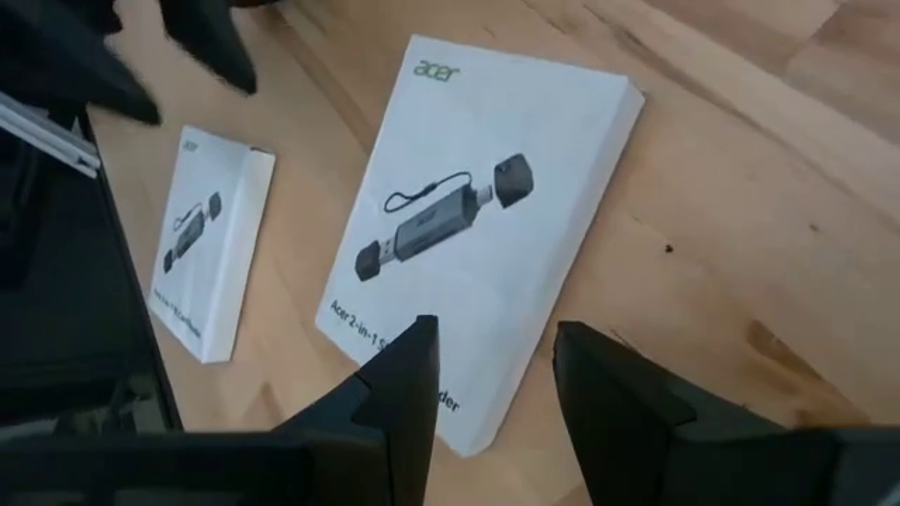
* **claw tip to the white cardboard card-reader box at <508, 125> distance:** 6.0 centimeters
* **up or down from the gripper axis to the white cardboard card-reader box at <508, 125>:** up
